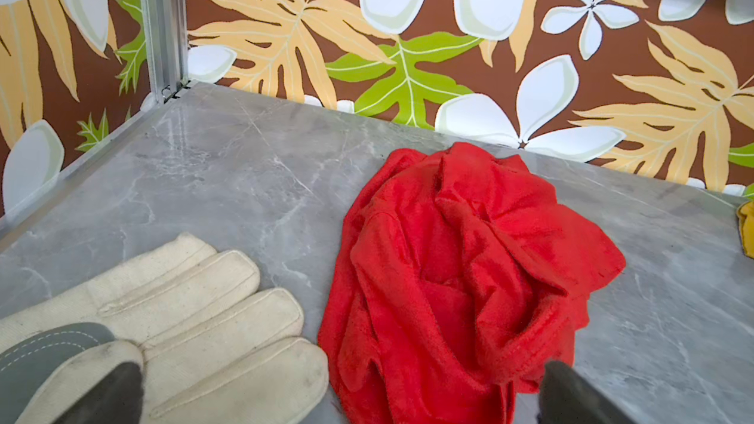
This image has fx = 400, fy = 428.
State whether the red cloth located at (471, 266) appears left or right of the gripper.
right
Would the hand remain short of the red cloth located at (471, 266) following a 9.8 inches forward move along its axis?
no
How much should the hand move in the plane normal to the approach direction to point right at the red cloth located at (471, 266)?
right: 3.1 inches / down: 2.7 inches
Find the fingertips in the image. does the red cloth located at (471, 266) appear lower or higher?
higher
